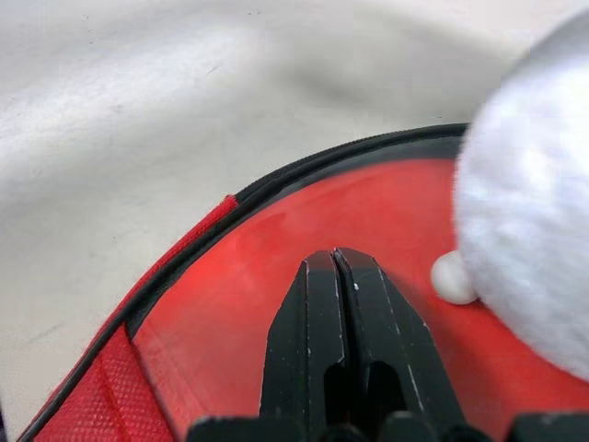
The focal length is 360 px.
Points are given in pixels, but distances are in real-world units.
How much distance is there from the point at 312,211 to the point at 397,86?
0.108m

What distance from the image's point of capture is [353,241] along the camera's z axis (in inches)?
4.32

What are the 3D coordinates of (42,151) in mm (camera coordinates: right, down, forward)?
(-122, -34, 177)

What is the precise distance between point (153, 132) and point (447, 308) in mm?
155

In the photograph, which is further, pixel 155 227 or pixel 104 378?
pixel 155 227

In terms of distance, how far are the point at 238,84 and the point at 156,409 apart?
0.165 meters

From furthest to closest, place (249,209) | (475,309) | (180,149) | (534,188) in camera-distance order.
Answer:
(180,149), (249,209), (475,309), (534,188)

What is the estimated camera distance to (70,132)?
0.185m

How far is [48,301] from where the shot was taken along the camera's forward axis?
12.4 centimetres

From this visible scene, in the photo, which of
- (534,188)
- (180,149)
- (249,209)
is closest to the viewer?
(534,188)

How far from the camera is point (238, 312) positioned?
0.102 meters

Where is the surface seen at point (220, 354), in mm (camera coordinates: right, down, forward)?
(-18, 36, 96)

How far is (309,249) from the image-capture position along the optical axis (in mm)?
111

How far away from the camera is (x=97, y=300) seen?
0.403ft

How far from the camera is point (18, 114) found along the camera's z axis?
7.85 inches

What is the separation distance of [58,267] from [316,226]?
0.314 ft

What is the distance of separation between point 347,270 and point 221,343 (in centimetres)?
4.2

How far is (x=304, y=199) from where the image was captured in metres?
0.123

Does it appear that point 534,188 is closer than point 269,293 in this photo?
Yes

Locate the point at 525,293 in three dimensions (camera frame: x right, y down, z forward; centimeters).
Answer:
(4.7, 1.4, 7.1)

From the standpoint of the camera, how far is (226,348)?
0.097 m

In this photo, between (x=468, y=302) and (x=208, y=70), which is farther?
(x=208, y=70)
